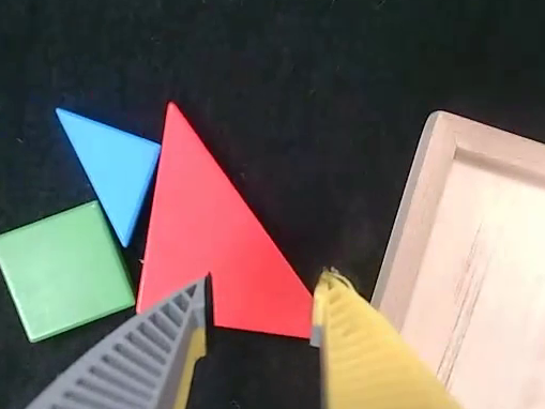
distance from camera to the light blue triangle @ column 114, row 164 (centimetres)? About 14.9 centimetres.
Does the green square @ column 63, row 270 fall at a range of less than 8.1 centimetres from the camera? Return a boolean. False
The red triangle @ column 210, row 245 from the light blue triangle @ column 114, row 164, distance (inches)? It comes to 1.5 inches.
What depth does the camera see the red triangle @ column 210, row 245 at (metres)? Its depth is about 0.153 metres.
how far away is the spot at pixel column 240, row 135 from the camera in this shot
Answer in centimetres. 16.3 centimetres or so.
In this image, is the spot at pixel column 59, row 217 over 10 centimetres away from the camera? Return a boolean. True
